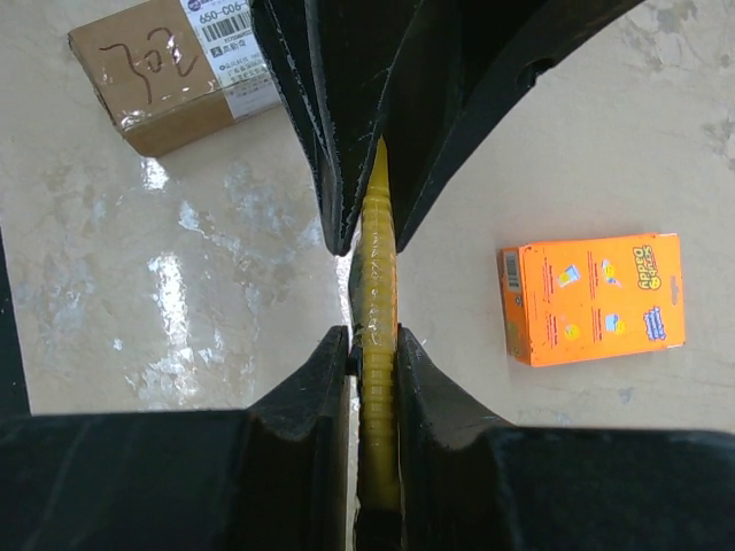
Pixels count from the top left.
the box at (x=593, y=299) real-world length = 16.1 cm
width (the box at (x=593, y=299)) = 10.2 cm
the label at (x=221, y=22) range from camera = 30.5 cm
